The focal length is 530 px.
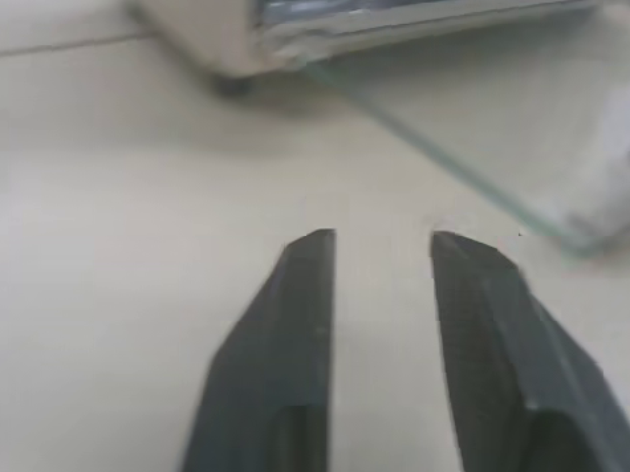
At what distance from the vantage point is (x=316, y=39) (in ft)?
0.643

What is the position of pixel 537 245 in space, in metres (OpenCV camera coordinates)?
(0.071, 0.003, 0.162)

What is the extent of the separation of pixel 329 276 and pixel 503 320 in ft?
0.087

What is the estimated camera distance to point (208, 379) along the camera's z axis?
0.066 m

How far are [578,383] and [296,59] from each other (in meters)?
0.169

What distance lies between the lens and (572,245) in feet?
0.528

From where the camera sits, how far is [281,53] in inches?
7.84

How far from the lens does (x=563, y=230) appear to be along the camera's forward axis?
0.543 ft

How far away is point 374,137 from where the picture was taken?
0.210m

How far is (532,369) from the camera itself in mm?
60

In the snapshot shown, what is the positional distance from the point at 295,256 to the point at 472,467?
3.9cm

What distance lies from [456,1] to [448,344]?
197mm

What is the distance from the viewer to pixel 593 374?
6.1cm

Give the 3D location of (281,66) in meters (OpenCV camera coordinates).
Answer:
(-0.013, -0.067, 0.205)

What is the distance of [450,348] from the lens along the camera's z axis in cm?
8.3

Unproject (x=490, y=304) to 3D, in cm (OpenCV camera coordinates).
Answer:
(2.3, 0.9, 6.8)
